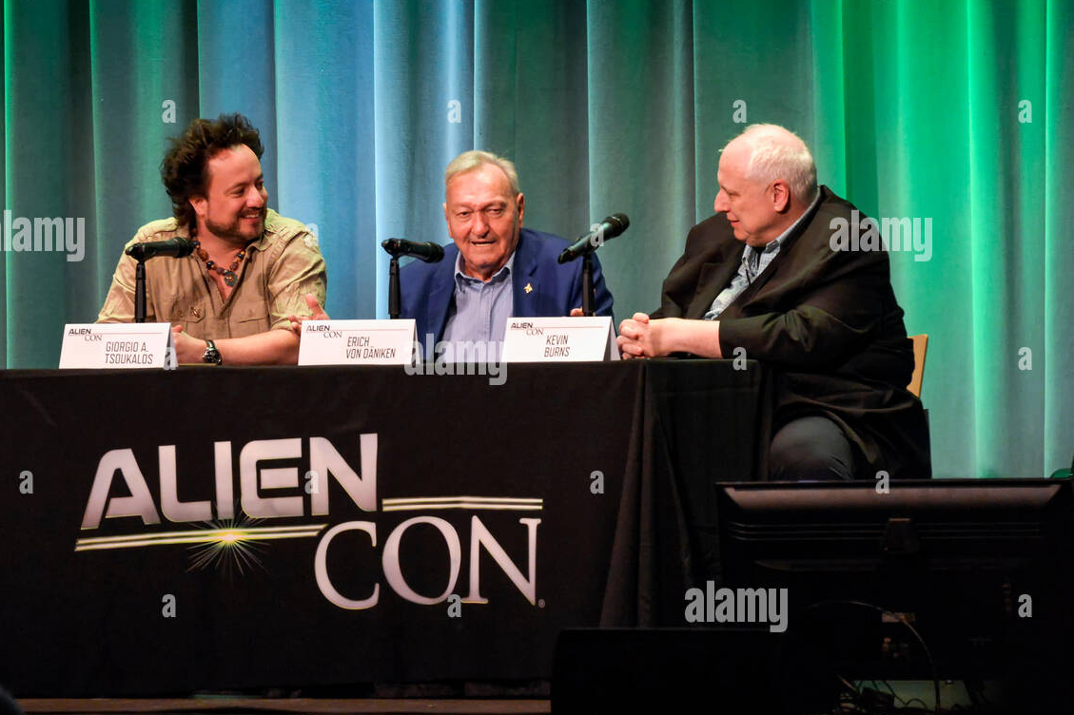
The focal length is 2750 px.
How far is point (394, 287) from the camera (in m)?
6.71
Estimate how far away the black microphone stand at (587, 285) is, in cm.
640.2
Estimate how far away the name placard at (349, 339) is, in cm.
589.8
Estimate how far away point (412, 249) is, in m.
6.62
